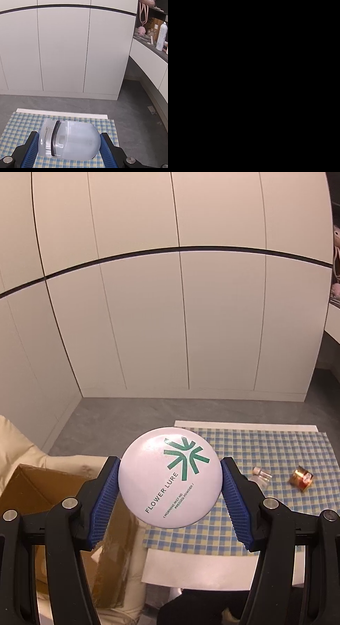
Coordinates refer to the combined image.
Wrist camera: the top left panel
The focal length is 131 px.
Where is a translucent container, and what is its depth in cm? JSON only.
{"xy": [69, 140], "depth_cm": 10.7}
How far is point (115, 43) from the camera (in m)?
1.087
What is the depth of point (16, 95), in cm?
157.4
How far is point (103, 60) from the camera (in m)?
1.223
